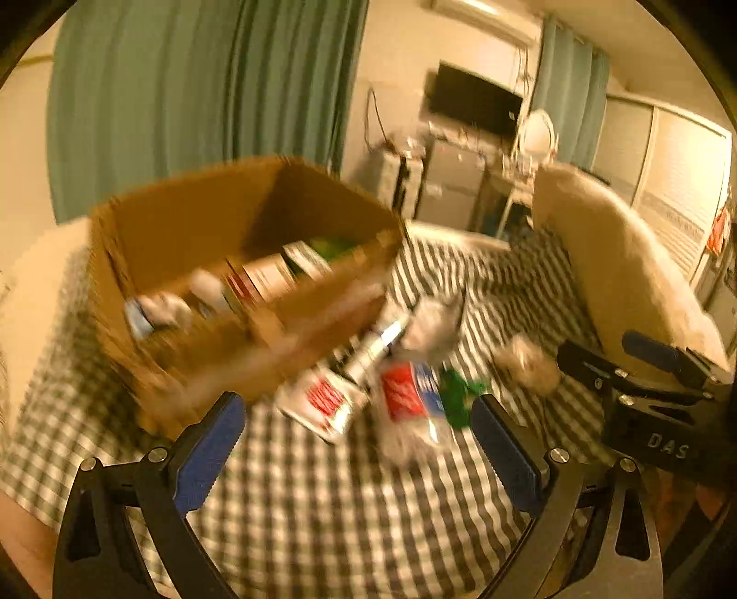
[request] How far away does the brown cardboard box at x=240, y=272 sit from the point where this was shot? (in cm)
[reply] 25.8 centimeters
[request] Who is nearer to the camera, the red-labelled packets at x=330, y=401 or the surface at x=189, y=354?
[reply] the surface at x=189, y=354
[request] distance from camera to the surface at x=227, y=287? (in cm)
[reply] 24.7 centimeters
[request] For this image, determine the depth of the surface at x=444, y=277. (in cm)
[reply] 42.6 centimeters
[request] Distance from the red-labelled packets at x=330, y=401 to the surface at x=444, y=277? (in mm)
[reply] 274 millimeters
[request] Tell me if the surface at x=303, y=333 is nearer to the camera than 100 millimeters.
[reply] no
